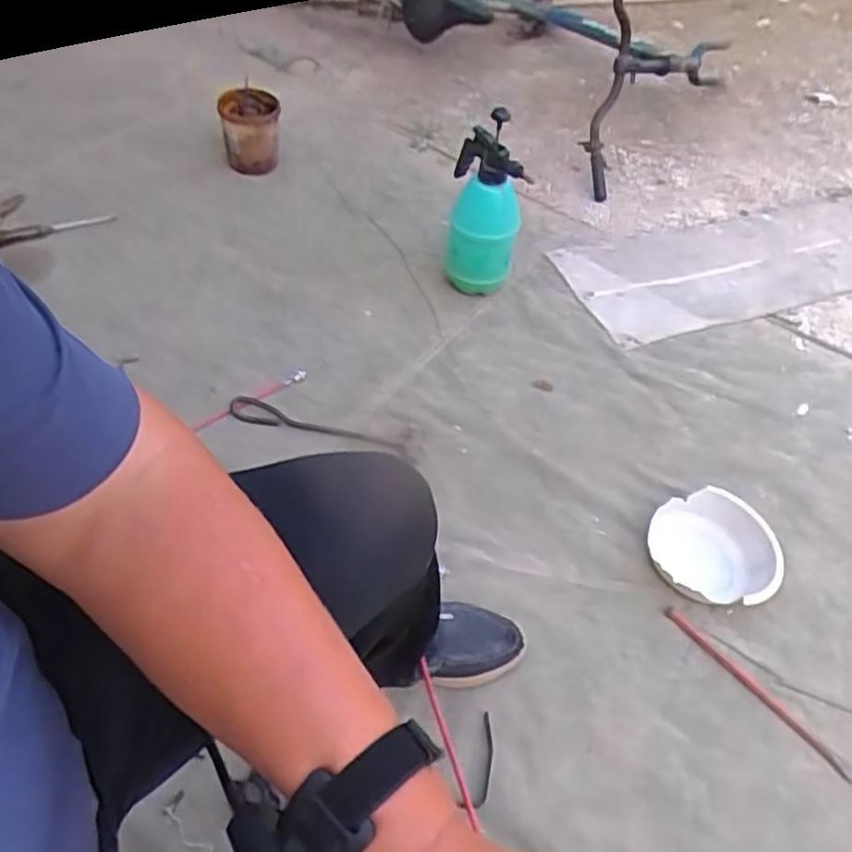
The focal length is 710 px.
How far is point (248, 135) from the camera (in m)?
1.472
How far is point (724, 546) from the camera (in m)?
0.997
